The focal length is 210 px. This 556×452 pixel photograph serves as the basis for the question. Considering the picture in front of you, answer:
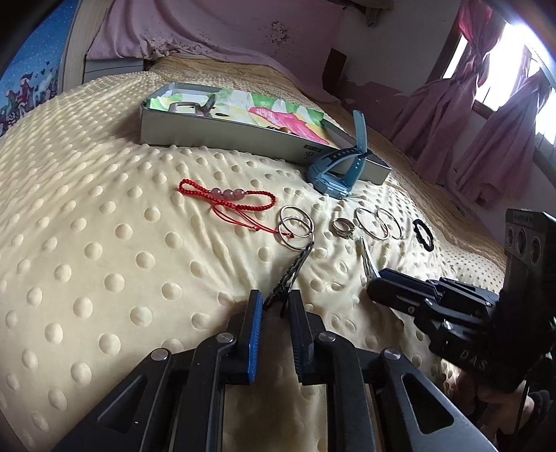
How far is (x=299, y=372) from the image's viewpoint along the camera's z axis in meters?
0.07

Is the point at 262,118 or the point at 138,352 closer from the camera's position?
the point at 138,352

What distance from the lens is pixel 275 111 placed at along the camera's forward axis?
384 millimetres

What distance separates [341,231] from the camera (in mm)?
177

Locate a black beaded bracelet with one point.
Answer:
(416, 229)

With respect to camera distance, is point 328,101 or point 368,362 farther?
point 328,101

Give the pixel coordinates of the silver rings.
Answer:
[295,226]

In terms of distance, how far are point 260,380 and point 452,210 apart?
1.00 metres

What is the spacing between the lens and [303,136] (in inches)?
13.87

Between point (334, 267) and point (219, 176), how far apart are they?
0.11m

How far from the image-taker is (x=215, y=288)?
0.11 meters

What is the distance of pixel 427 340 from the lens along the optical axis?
0.12 meters

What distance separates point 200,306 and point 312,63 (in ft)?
6.16

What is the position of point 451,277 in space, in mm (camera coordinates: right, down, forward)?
(260, 52, 232)

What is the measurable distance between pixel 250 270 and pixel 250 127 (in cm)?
13.7

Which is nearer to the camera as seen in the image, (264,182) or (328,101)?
(264,182)

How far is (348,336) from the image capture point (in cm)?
11.3

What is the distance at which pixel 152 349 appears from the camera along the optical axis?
7.3 centimetres

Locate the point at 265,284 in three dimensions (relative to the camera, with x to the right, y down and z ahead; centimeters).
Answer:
(-0.5, 2.4, 12.1)
